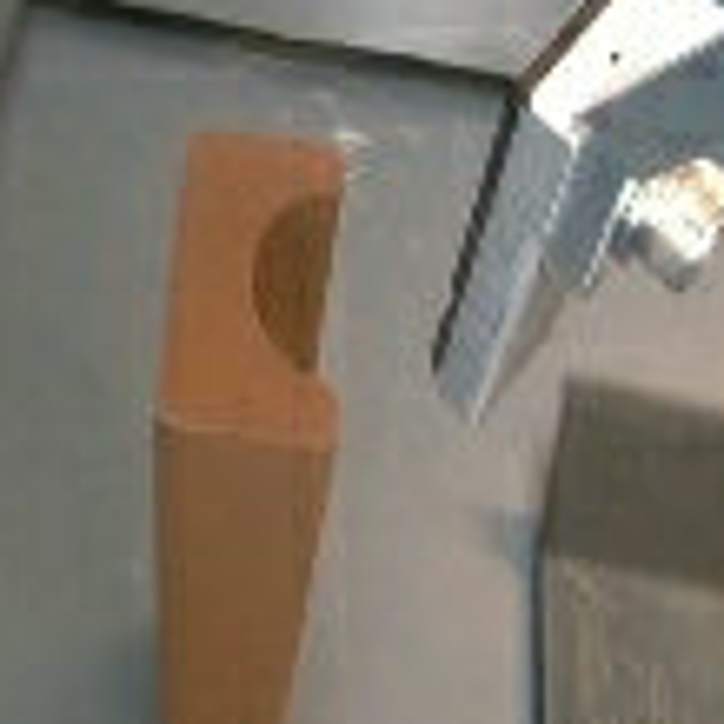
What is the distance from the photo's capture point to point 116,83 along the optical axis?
0.392m

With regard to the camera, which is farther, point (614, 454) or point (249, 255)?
point (614, 454)

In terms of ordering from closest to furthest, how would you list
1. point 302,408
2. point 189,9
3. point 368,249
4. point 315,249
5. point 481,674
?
point 302,408 < point 315,249 < point 481,674 < point 368,249 < point 189,9

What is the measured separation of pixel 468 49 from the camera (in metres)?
0.405

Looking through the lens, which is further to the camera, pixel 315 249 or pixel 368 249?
pixel 368 249

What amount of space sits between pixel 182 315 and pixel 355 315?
0.646ft

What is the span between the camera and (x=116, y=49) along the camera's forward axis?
1.310 ft

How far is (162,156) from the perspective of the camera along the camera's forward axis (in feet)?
1.246

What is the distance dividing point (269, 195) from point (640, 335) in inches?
8.89

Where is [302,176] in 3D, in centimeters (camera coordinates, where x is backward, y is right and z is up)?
(-18.3, -1.1, 2.5)

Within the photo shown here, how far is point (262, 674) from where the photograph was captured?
8.51 inches

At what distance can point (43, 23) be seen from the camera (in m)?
0.401

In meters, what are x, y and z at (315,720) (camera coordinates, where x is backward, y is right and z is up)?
(-0.299, -0.014, -0.076)

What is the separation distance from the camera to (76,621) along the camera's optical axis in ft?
0.979

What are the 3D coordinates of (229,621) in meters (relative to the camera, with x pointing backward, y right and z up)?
(-0.201, -0.026, -0.037)

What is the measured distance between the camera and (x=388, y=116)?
0.404 meters

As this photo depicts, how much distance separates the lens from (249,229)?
176 mm

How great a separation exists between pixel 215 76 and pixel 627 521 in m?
0.193

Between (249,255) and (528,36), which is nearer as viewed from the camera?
(249,255)

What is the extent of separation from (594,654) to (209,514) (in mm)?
172

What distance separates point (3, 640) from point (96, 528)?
3.8 centimetres

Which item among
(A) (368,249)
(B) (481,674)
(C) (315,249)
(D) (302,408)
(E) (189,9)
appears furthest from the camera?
(E) (189,9)

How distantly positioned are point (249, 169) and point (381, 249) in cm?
19.6
